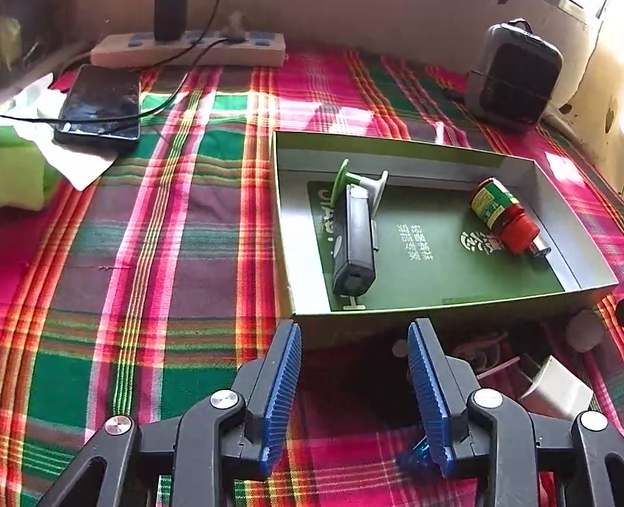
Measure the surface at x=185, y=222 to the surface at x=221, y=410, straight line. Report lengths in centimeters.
They're about 17.0cm apart.
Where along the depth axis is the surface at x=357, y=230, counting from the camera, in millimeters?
About 202mm.
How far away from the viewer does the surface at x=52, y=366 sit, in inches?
About 5.8in.
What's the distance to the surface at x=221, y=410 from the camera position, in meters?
The depth is 0.076m.
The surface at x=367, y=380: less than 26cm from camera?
yes
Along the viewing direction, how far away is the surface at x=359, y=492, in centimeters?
Somewhere near 13.7cm.
